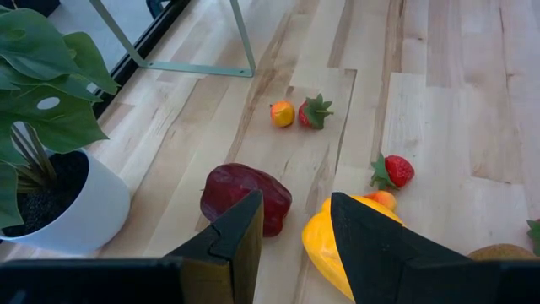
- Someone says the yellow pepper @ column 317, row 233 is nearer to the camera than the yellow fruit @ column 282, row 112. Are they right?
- yes
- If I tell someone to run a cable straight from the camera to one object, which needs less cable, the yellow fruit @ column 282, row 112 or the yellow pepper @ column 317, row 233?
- the yellow pepper
